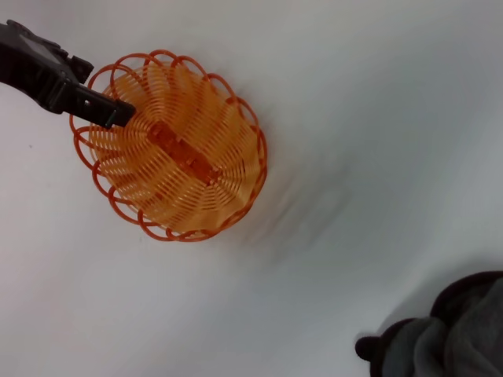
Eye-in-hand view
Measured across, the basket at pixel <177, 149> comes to 12.3 cm.
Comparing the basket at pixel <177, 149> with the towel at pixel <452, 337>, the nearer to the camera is the towel.
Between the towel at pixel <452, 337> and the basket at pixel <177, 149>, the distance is 20.6 cm.
